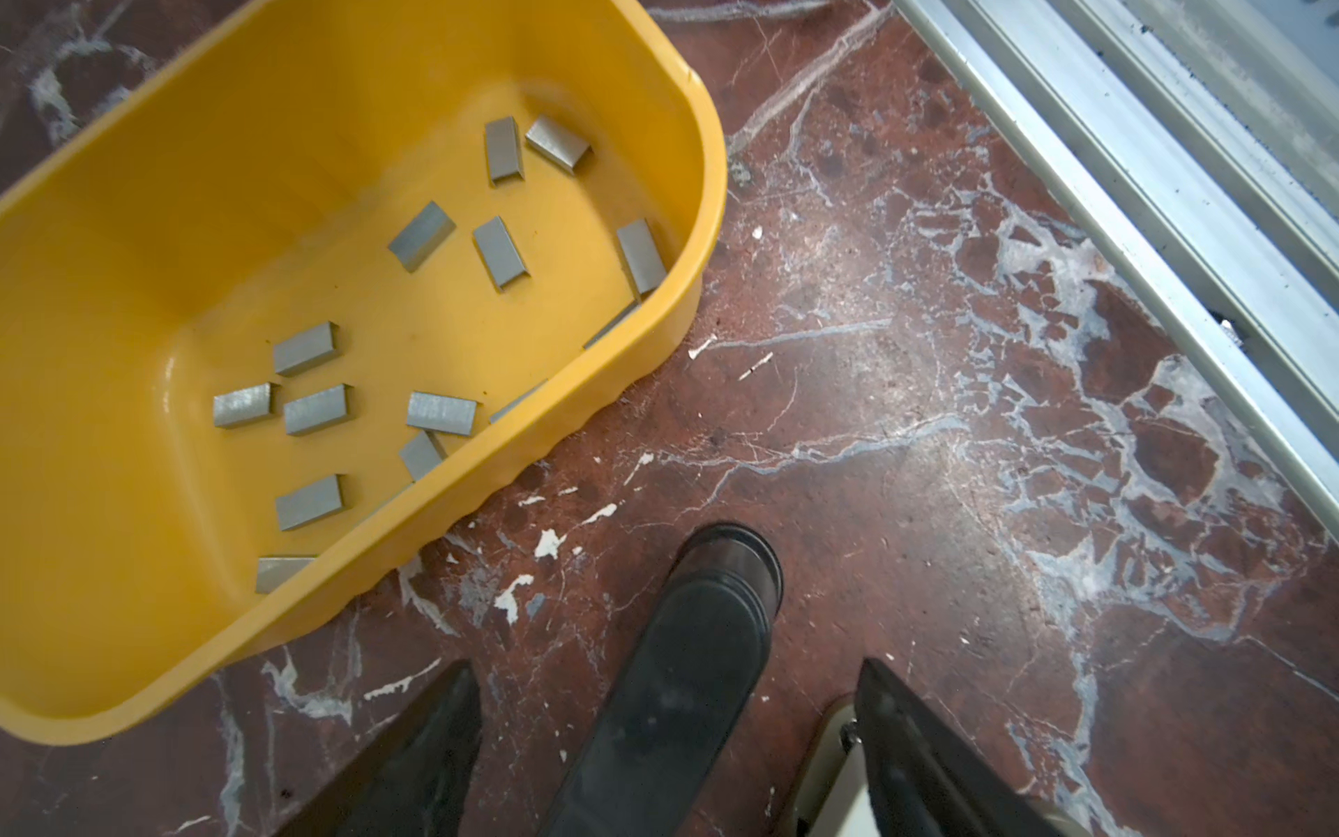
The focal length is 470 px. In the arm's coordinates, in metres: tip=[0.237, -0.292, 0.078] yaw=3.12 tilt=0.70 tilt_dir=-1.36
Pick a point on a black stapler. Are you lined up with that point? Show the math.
Black stapler: pixel (696, 639)
Going straight down, the gripper lands at: (671, 674)
Gap right in the image ≈ 0.006 m
Gap up in the image ≈ 0.007 m
Image right, in the arm's axes = (cos(yaw), sin(yaw)) = (cos(3.12), sin(3.12)) = (-1.000, 0.022)
Image up, in the arm's axes = (-sin(yaw), cos(yaw)) = (-0.022, -1.000)
Move = gap right · image right + gap up · image up = 0.006 · (-1.000, 0.022) + 0.007 · (-0.022, -1.000) = (-0.006, -0.007) m
New position = tip + move = (0.237, -0.292) + (-0.006, -0.007) = (0.231, -0.299) m
Distance to move = √((-0.006)² + (-0.007)²) = 0.009 m
Lined up (within 0.02 m)? 0.009 < 0.02, so yes
